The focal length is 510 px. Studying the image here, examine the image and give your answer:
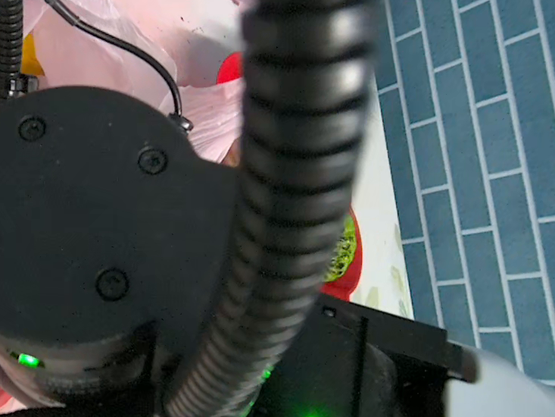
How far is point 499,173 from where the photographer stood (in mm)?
796

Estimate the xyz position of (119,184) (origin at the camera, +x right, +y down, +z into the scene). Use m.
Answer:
(-0.028, -0.004, 0.089)

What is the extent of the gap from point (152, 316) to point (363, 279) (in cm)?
62.1

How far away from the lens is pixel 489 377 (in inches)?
6.12

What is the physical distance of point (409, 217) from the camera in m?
0.853

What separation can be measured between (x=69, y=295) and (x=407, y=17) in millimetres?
852

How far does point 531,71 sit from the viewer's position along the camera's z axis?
78.4cm

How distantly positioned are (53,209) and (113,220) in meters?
0.011

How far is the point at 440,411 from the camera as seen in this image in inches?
5.82

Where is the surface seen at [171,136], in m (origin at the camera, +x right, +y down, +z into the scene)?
(-0.020, -0.012, 0.096)

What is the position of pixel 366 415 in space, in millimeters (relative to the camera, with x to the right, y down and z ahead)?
(20, 49, 141)

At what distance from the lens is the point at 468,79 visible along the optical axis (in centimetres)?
81.9

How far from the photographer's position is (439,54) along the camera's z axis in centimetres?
84.0

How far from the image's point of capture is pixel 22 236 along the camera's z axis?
80 mm

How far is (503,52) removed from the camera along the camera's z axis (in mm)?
800
